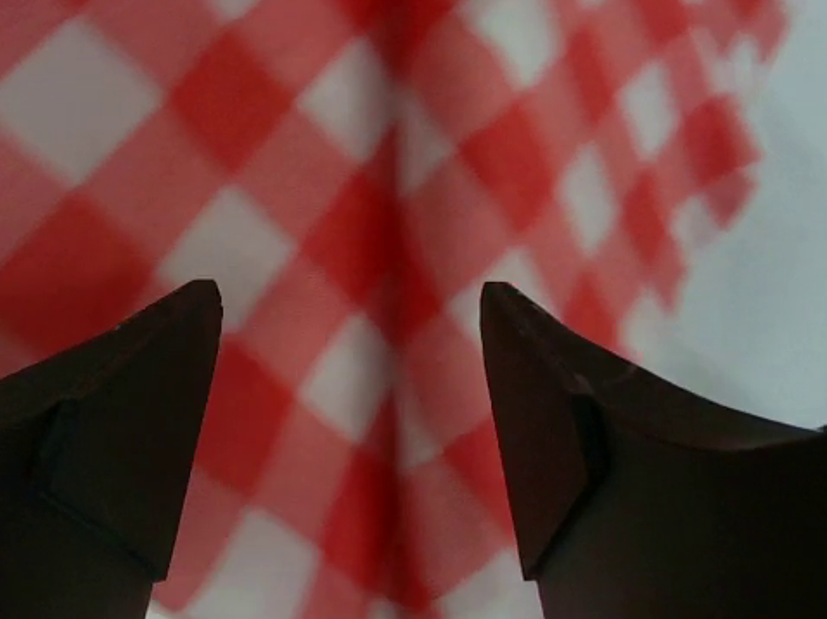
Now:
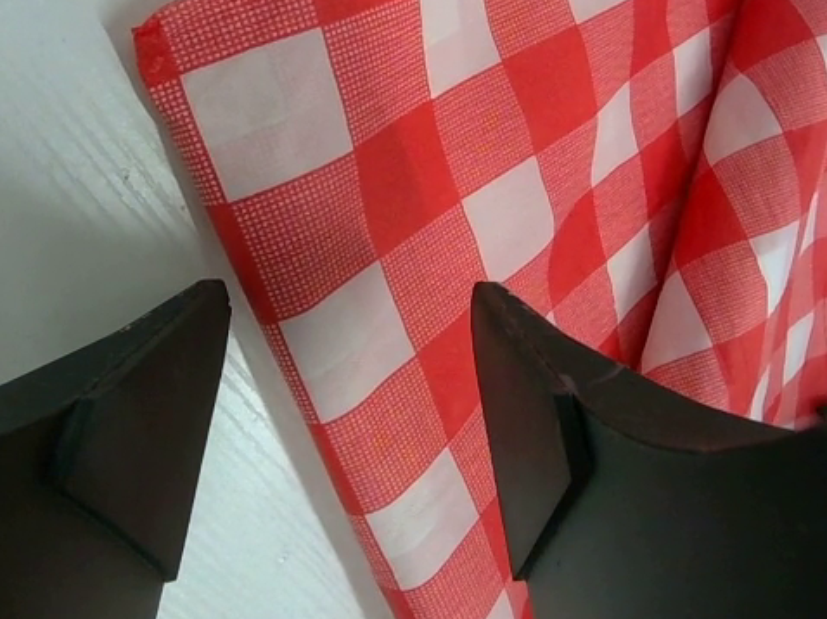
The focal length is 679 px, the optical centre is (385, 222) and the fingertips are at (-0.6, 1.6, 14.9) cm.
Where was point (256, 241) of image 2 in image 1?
out of view
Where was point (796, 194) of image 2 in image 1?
out of view
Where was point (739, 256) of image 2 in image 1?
[452, 32]
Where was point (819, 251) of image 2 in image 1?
out of view
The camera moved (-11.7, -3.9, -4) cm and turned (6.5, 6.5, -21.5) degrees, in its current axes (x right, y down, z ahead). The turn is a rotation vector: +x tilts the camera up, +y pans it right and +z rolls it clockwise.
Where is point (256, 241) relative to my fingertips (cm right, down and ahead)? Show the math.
Same point in image 1: out of view, so can't triangulate
Depth ≈ 14.7 cm
Right of the camera = (x - centre x) · depth / focal length = (256 - 385) · 14.7 / 679 = -2.8 cm
Down from the camera = (y - centre y) · depth / focal length = (241 - 222) · 14.7 / 679 = 0.4 cm
Offset = (right, down, depth) - fingertips = (-2.8, 0.4, 14.7) - (-0.6, 1.6, 14.9) = (-2.2, -1.2, -0.2) cm
Would closing now pinch that exact spot? maybe
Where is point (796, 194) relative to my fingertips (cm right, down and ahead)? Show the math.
Same point in image 1: out of view, so can't triangulate
Depth ≈ 25.0 cm
Right of the camera ≈ 15.3 cm
Down from the camera ≈ -1.0 cm
Offset = (right, down, depth) - fingertips = (15.3, -1.0, 25.0) - (-0.6, 1.6, 14.9) = (15.9, -2.6, 10.1) cm
Would closing now pinch that exact spot? no
